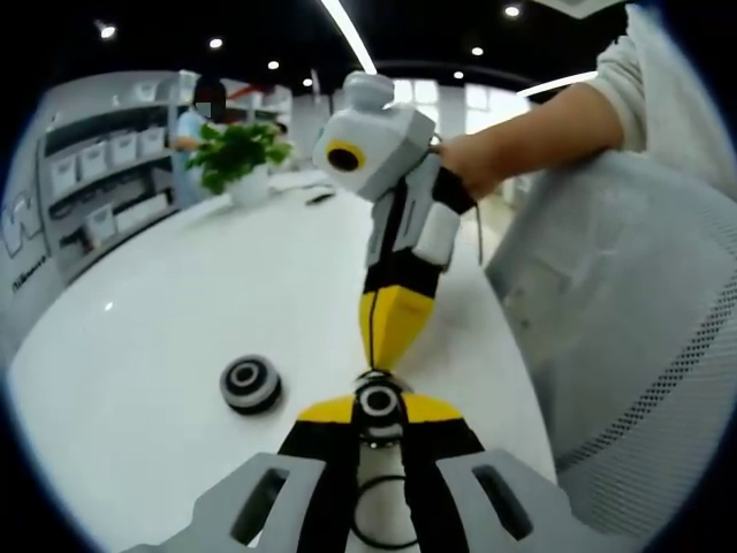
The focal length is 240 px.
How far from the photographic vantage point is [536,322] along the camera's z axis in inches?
7.52

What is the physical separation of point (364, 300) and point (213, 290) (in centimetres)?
21.7

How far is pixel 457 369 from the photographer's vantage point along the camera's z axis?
0.160m

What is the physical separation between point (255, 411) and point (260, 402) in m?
0.010

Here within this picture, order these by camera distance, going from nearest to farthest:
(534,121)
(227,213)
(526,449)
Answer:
(526,449) < (534,121) < (227,213)

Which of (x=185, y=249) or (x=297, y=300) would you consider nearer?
(x=297, y=300)

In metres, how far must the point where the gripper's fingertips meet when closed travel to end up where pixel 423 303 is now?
0.054

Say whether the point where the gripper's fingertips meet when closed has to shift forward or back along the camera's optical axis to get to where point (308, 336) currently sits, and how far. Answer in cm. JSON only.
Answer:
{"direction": "forward", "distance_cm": 7.8}

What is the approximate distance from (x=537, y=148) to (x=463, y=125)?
531.7 cm

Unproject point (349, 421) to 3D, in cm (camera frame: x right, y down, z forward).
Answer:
(-1.0, 5.4, 8.5)

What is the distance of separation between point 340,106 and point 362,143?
5485mm

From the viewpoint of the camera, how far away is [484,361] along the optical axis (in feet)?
0.537

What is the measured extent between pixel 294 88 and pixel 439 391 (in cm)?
575.6

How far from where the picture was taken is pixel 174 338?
18.5 centimetres

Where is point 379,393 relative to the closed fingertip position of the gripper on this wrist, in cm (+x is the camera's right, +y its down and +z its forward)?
(-0.1, 0.3, 1.1)

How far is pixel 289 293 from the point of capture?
0.251 meters

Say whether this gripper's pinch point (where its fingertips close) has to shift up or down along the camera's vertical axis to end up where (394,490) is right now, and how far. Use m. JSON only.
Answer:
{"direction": "down", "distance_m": 0.047}

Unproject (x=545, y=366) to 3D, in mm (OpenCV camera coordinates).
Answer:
(141, 69, 158)

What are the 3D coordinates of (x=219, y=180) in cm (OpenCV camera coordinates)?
(-47.3, -31.3, 59.2)

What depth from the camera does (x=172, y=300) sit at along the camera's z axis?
24.4cm

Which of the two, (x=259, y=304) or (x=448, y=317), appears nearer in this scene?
(x=448, y=317)

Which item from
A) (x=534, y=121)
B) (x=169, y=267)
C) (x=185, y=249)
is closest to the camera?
(x=534, y=121)

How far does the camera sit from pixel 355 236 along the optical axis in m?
0.381

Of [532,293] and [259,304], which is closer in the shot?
[532,293]

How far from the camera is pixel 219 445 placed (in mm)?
105

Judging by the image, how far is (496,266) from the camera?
270 millimetres

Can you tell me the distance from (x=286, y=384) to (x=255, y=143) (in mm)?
698
